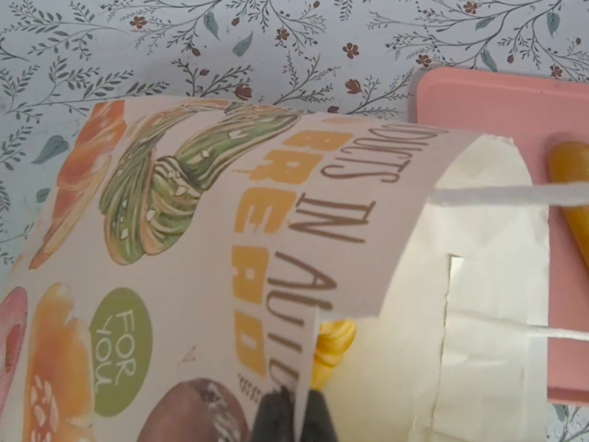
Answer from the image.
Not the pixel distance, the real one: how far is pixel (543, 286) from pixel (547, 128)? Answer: Around 0.305 m.
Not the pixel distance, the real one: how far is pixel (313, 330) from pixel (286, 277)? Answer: Around 0.014 m.
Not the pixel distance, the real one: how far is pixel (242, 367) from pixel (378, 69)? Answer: Around 0.386 m.
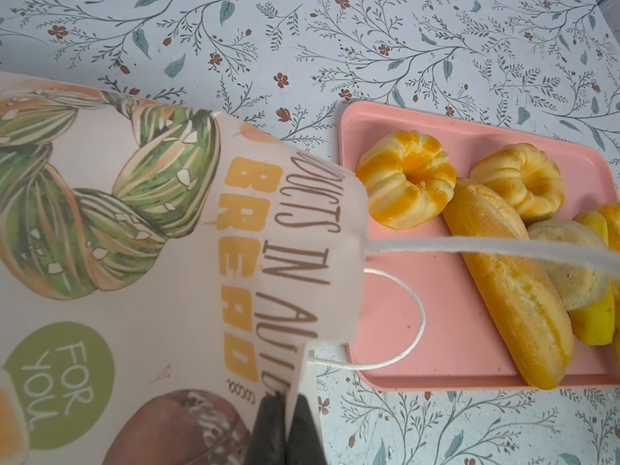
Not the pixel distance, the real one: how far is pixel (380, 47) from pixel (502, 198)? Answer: Around 0.219 m.
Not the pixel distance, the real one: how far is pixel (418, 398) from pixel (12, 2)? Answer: Around 0.503 m.
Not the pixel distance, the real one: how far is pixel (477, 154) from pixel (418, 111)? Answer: Around 0.084 m.
